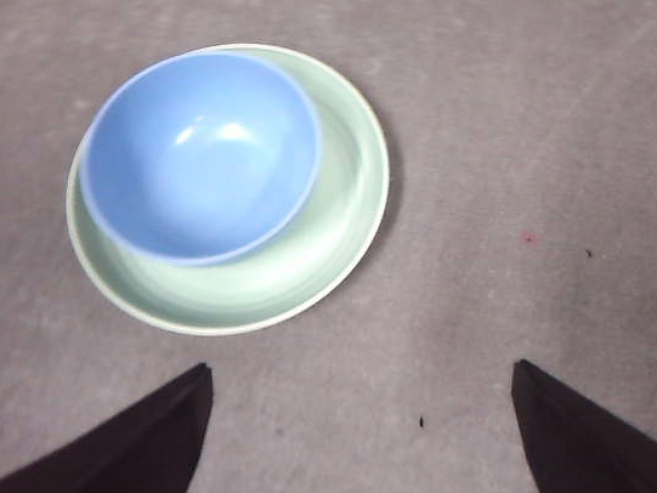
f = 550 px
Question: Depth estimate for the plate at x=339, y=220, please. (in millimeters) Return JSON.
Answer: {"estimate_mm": 353}

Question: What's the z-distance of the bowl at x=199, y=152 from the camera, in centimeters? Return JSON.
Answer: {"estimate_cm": 38.0}

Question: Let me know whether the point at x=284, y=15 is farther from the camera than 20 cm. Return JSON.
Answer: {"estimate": true}

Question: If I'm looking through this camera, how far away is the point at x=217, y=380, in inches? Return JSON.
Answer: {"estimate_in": 13.0}

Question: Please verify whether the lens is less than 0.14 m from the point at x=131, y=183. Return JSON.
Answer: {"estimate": false}

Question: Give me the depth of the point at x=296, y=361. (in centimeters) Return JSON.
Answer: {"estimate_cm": 33.0}

